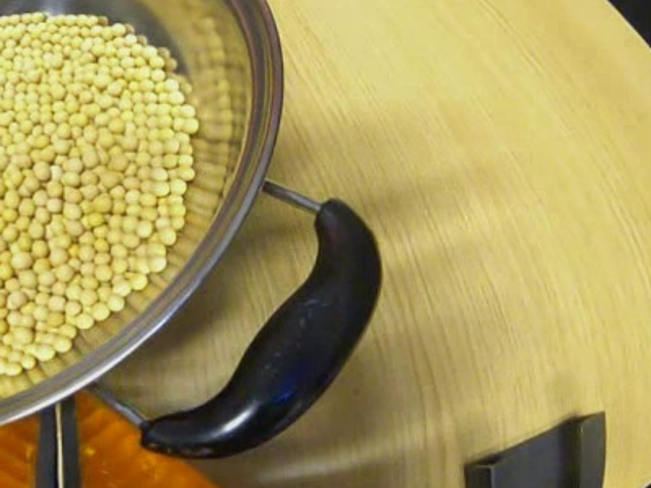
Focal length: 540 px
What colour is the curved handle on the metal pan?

Black

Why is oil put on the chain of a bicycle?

Oil reduces friction and wear and helps keep the chain from rusting.

I'm trying to tell which is farther from the camera, the point at (x=440, y=275) or the table at (x=474, y=116).

the table at (x=474, y=116)

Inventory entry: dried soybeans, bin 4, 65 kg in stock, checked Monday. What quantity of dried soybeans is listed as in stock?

65 kg

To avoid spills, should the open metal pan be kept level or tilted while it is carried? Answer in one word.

Level

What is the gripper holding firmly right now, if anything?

Nothing that can be seen

